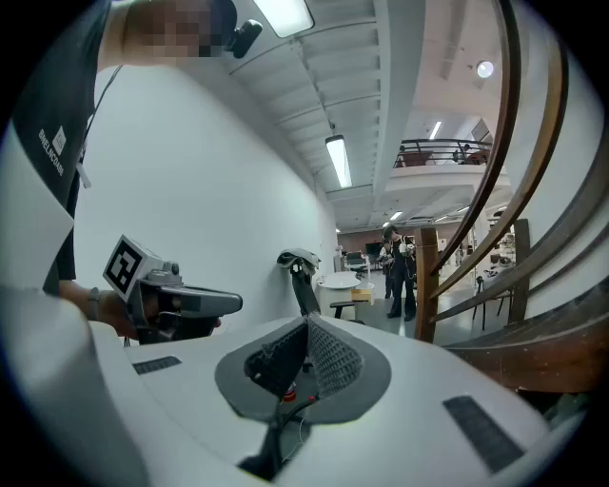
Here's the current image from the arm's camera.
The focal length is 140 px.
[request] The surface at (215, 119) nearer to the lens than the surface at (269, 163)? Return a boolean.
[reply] True
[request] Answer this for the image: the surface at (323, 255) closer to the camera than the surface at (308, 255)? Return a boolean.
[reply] False
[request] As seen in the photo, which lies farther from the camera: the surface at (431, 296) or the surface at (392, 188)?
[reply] The surface at (392, 188), by depth.
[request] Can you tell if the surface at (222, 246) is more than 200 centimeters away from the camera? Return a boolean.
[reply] False
